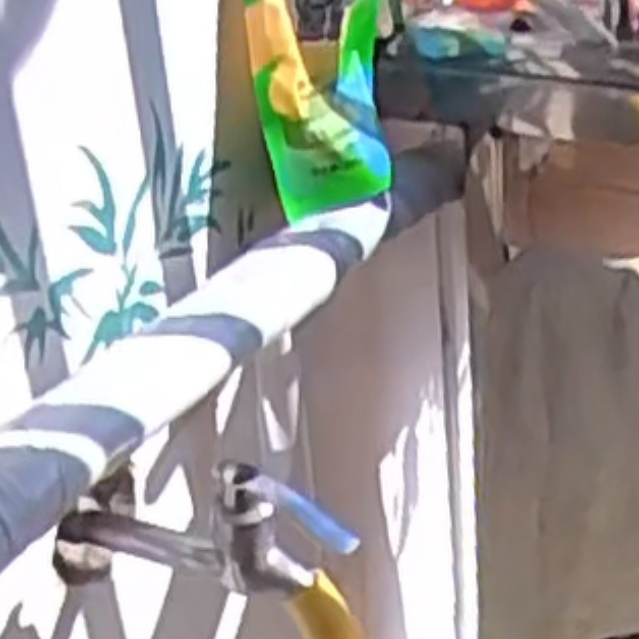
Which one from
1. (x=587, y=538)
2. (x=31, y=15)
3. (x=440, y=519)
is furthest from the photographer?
(x=440, y=519)

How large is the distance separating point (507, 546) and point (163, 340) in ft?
1.28

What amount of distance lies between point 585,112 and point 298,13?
0.19m

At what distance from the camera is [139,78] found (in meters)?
0.60

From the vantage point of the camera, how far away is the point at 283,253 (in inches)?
26.43

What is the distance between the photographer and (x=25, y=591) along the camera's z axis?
0.61 meters

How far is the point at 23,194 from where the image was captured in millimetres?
554

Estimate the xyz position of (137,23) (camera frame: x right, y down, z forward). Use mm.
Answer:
(-81, -132, 597)

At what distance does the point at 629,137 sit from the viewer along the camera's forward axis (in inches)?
30.77

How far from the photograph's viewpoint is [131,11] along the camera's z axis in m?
0.59

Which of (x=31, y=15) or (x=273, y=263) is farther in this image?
(x=273, y=263)

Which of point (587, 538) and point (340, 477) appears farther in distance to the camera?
point (340, 477)

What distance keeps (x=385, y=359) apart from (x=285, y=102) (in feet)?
1.10

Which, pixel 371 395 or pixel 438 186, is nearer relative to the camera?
pixel 438 186

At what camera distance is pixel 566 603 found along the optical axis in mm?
938

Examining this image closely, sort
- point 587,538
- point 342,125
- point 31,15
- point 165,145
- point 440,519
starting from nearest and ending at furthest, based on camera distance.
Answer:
point 31,15 < point 165,145 < point 342,125 < point 587,538 < point 440,519

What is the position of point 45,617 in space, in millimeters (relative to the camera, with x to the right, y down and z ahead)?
(-125, 136, 631)

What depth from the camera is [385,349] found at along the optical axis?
97.0cm

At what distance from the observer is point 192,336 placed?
597 mm

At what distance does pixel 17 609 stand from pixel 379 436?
43.4 centimetres

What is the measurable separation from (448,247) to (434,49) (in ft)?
0.63

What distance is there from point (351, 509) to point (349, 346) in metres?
0.14

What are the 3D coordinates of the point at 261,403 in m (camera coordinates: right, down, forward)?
(-0.031, 0.045, 0.725)
